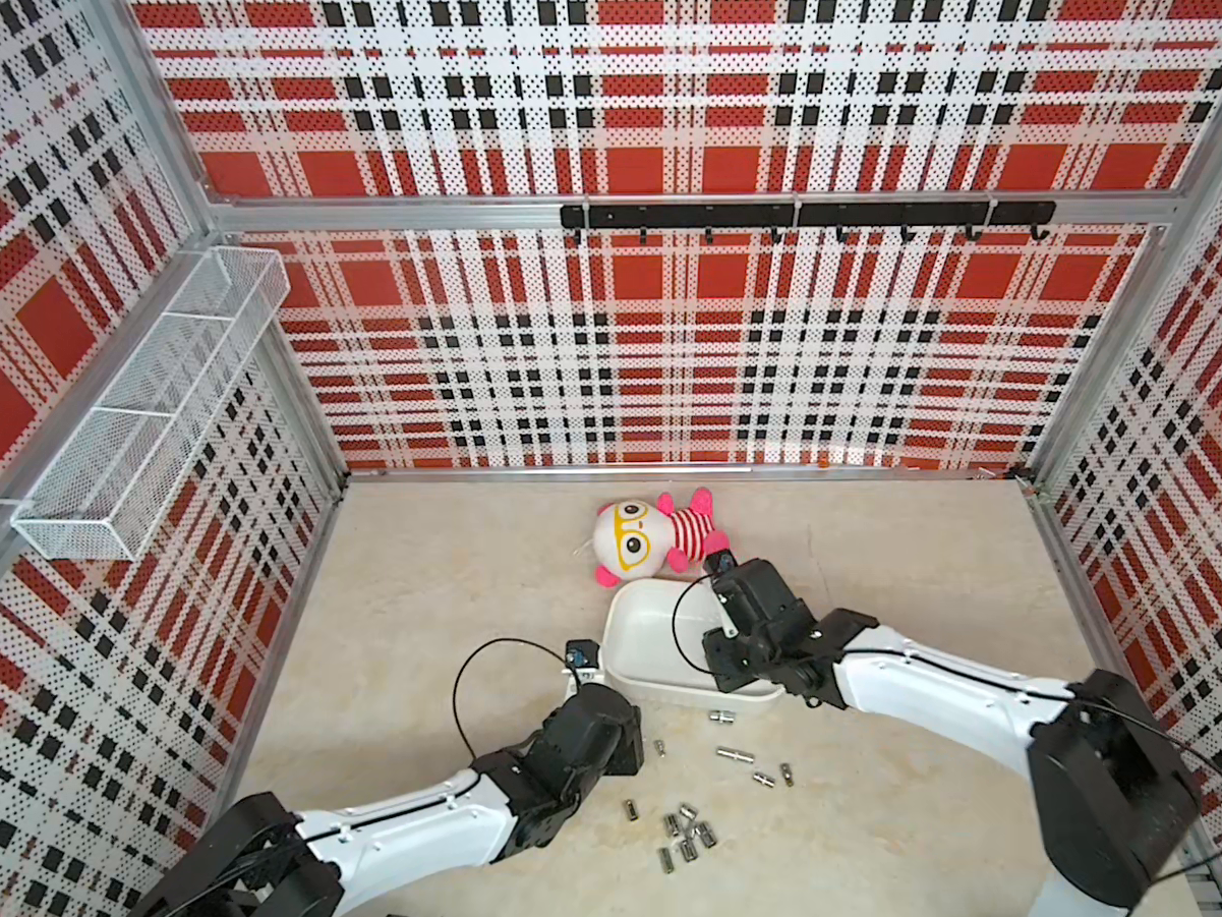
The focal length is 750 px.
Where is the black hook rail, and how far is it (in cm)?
(643, 217), 89.6 cm
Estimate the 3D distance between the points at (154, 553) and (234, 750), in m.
0.30
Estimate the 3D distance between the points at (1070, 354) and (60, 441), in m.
1.24
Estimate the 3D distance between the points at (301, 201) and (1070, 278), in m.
1.00
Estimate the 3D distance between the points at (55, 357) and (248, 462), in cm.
35.2
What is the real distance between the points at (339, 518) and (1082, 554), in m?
1.19
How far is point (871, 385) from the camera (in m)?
1.18
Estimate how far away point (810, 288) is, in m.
1.03
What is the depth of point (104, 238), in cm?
76.7
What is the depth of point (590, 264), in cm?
99.6
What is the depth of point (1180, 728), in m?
0.96
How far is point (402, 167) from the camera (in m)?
0.89
